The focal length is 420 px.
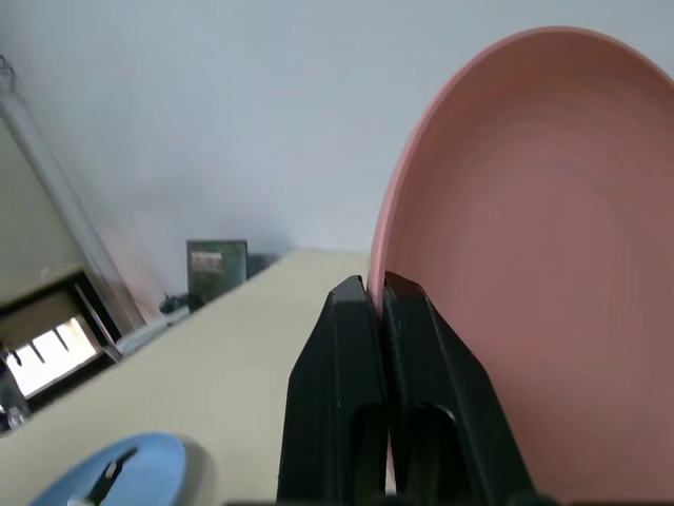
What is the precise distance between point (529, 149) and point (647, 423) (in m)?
0.11

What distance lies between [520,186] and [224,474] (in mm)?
388

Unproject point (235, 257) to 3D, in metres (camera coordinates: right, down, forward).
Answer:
(-0.238, 0.011, 1.025)

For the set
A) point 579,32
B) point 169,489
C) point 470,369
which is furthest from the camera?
point 169,489

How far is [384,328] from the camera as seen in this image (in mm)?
79

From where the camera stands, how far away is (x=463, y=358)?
69 millimetres

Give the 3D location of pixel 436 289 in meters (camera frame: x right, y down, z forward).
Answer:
(0.030, 0.010, 0.120)

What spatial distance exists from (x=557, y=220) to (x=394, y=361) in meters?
0.11

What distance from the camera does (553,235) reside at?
0.14 meters

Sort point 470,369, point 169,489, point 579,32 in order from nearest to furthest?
point 470,369 < point 579,32 < point 169,489

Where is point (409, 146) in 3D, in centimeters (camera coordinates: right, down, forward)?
(1.7, -2.3, 9.0)

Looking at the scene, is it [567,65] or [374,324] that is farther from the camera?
[567,65]

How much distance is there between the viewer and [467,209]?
12.9cm

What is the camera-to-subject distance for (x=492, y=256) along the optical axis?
131mm

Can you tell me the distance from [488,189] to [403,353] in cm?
8.4

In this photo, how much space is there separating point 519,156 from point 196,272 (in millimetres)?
1116

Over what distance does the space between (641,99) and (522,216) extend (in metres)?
0.07

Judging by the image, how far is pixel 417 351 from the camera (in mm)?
68

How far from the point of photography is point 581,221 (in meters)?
0.15

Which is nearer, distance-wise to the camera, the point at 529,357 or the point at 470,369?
the point at 470,369

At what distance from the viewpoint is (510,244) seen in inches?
5.30

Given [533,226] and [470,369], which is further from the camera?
[533,226]

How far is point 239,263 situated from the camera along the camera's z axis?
3.319 ft
